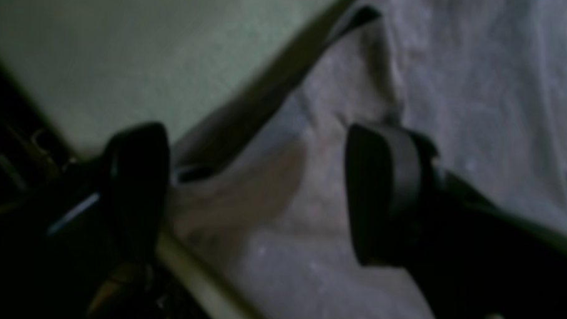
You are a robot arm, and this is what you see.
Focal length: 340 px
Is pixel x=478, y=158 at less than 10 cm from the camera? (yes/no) no
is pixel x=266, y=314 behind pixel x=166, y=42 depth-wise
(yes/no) yes
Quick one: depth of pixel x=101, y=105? about 12.4 cm
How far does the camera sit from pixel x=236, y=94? about 14.2 cm
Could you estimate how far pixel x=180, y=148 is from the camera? about 13.6 cm
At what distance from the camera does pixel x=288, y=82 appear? about 15.0 cm
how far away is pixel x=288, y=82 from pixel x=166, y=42 about 5.3 cm
